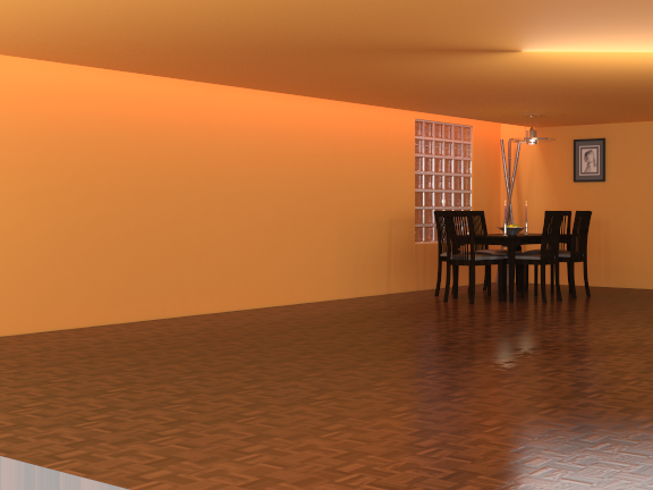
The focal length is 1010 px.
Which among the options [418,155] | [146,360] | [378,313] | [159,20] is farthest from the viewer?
[418,155]

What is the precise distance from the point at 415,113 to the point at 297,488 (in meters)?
7.36

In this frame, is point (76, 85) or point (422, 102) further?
point (422, 102)

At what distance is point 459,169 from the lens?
34.8ft

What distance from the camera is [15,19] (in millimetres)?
4883

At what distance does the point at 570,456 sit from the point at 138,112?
487cm

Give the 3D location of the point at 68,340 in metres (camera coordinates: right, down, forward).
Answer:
(-1.58, 0.59, 6.29)

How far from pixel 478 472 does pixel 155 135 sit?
16.1ft

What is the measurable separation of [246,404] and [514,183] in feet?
24.5

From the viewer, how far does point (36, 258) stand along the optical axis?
22.0ft

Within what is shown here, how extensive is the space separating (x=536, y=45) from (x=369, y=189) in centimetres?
402

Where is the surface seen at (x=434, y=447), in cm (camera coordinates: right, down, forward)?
(37, 68, 340)

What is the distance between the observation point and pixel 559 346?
5878mm

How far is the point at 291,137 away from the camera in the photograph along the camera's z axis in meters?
8.56

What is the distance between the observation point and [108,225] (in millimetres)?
7131

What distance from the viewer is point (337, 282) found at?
29.7 ft

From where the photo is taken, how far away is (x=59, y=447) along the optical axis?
347 cm

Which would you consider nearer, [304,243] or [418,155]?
[304,243]

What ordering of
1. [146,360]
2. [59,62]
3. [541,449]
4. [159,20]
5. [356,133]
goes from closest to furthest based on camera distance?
[541,449], [159,20], [146,360], [59,62], [356,133]

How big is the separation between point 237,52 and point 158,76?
176 centimetres

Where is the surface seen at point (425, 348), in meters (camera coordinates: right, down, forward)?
(0.58, 0.60, 5.82)

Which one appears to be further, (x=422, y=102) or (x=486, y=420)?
(x=422, y=102)

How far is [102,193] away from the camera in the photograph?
7.09 m
